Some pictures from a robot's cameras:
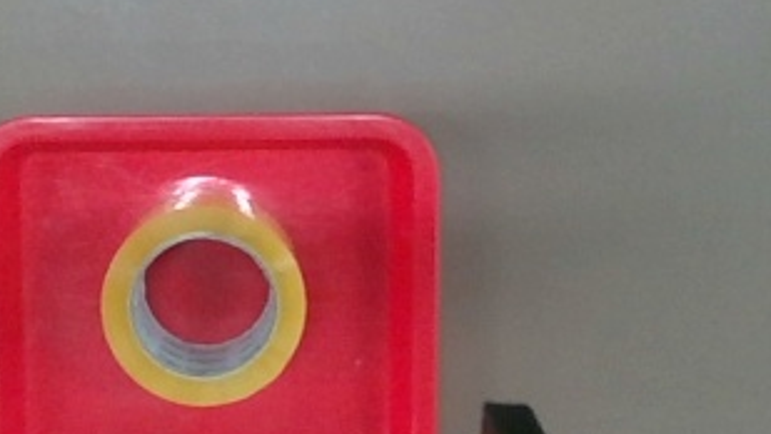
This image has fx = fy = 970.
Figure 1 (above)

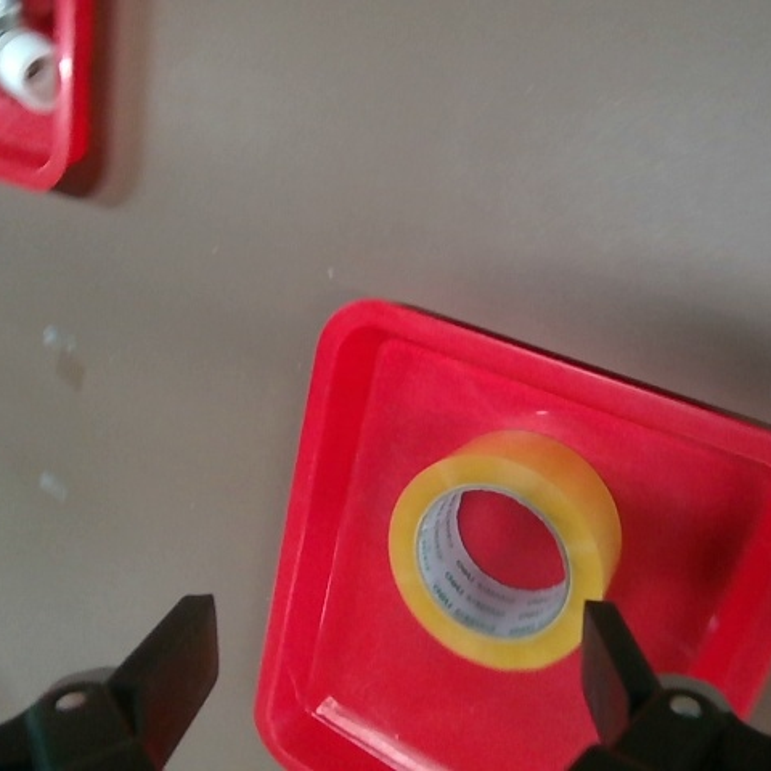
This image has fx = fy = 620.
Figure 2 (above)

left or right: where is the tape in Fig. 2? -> Right.
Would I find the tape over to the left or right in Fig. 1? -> Left.
